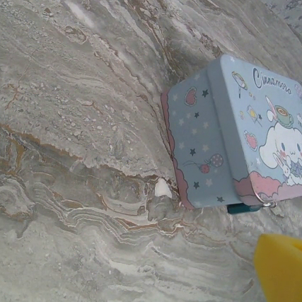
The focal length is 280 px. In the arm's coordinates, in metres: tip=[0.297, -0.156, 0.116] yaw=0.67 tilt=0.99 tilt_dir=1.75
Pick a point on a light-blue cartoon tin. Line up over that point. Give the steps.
Light-blue cartoon tin: pixel (250, 131)
Going straight down, the gripper lands at: (18, 253)
Gap right in the image ~ 0.154 m
Gap up in the image ~ 0.094 m
Image right, in the arm's axes = (cos(yaw), sin(yaw)) = (cos(0.67), sin(0.67)) = (0.784, 0.621)
Image up, in the arm's axes = (-sin(yaw), cos(yaw)) = (-0.621, 0.784)
Move = gap right * image right + gap up * image up = 0.154 * (0.784, 0.621) + 0.094 * (-0.621, 0.784) = (0.062, 0.169) m
New position = tip + move = (0.297, -0.156) + (0.062, 0.169) = (0.359, 0.013) m
Length of the move = sqrt(0.062**2 + 0.169**2) = 0.180 m
Lined up already (within 0.02 m)? 0.180 >= 0.02, so no
